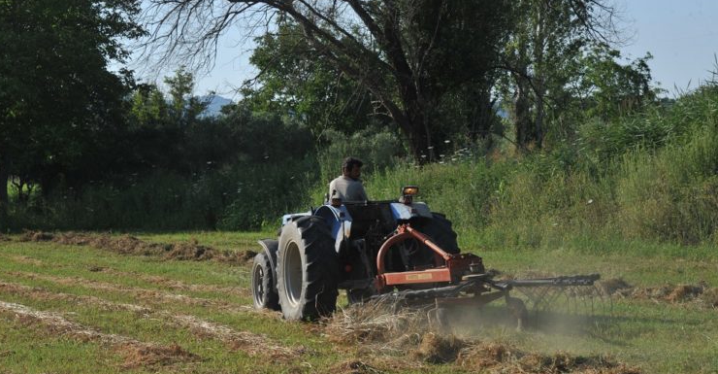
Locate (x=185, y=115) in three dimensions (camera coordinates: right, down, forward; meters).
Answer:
(-6.68, -2.77, 34.11)

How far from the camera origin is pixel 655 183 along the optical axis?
16.0 metres

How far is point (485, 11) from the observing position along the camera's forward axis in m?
23.7

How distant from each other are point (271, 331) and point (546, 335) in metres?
2.70

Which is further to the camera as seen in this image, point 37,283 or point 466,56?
point 466,56

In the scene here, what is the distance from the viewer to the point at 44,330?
29.2ft

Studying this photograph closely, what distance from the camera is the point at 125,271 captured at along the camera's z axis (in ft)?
48.2

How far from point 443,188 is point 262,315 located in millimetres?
10568

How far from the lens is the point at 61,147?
26388mm

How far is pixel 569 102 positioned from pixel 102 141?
681 inches

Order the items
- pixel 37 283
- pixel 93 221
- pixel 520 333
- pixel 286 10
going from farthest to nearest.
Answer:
pixel 93 221, pixel 286 10, pixel 37 283, pixel 520 333

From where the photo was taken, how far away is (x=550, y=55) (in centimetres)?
2970

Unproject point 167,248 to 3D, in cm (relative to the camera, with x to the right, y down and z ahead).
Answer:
(-402, 128, 1855)

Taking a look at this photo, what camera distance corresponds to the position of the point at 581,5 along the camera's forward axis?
77.7 feet

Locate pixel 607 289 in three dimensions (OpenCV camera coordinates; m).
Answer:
(3.09, 1.27, 10.97)

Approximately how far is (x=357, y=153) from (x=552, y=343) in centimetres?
1879

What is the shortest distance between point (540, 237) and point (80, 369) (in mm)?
10832

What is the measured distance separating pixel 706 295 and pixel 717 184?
19.8ft

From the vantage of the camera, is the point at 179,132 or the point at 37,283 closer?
the point at 37,283

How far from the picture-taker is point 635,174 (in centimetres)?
1650

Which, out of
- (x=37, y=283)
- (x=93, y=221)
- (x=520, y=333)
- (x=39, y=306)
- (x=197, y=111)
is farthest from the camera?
(x=197, y=111)

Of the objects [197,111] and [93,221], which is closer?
[93,221]

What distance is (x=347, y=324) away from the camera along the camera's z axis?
8400 millimetres
